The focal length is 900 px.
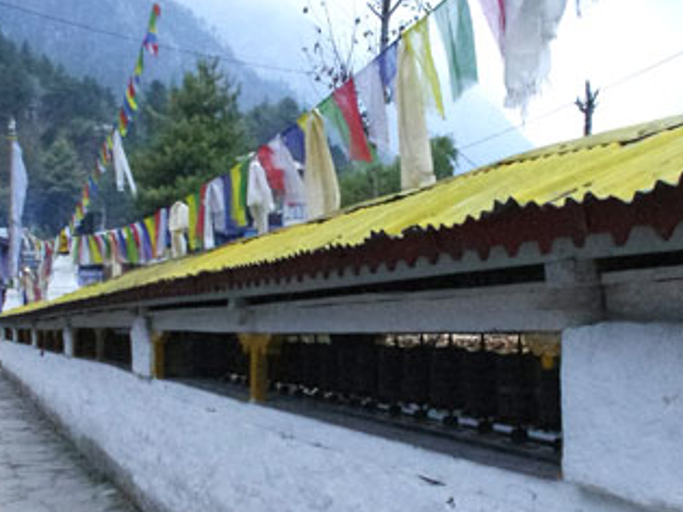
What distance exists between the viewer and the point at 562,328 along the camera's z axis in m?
2.74

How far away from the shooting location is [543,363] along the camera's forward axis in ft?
9.79

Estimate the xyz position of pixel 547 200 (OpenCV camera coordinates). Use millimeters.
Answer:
(505, -133, 2219)

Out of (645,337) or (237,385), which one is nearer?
(645,337)

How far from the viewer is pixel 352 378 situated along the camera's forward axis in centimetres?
481

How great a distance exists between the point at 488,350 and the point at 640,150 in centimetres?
137

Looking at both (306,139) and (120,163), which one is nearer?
(306,139)

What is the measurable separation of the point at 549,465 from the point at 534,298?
566mm

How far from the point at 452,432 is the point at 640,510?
1373mm

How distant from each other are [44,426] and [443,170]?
16.3 m

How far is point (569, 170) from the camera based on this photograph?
296 centimetres

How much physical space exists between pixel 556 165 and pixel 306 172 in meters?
3.46

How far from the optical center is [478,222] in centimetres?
247

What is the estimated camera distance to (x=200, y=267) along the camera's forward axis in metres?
5.66

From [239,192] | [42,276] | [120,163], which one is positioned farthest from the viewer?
[42,276]

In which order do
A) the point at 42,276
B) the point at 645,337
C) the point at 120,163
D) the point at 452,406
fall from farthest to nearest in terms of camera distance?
the point at 42,276 > the point at 120,163 > the point at 452,406 > the point at 645,337

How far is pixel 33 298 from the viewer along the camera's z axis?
26694 mm

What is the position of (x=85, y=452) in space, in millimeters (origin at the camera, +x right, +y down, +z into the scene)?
(-3128, 2405, 10982)

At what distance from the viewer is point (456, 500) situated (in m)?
3.14

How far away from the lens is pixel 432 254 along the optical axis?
110 inches

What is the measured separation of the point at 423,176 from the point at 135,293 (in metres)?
2.60

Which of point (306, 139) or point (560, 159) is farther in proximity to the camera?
point (306, 139)

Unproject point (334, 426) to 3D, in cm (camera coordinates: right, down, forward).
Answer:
(-3, 80, 420)
